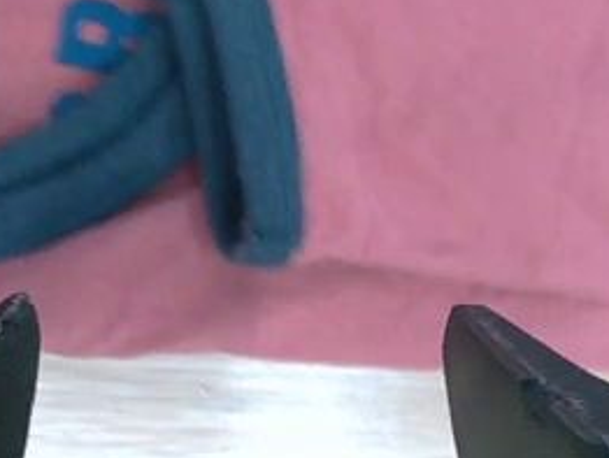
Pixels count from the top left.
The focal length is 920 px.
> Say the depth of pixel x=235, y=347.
25.9 centimeters
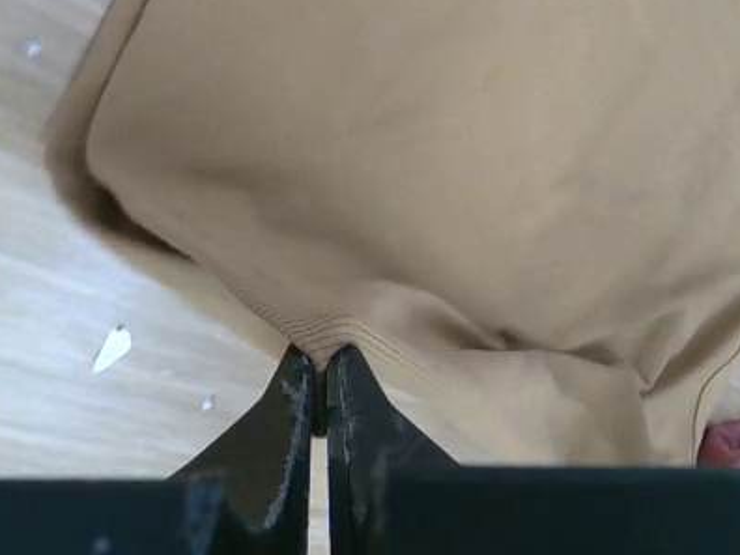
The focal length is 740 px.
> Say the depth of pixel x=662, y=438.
48.0 centimeters
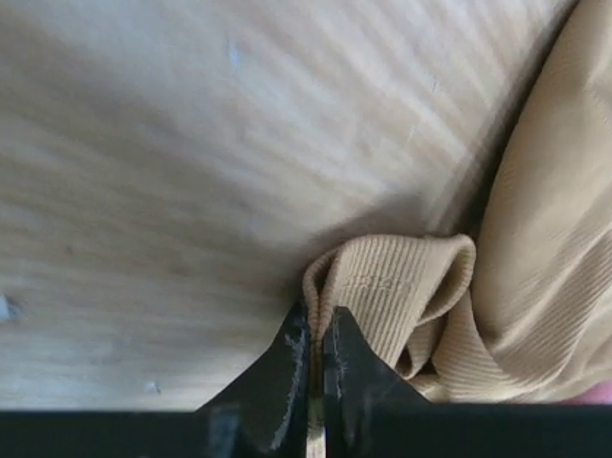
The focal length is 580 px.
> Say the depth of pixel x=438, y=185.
16.0 centimeters
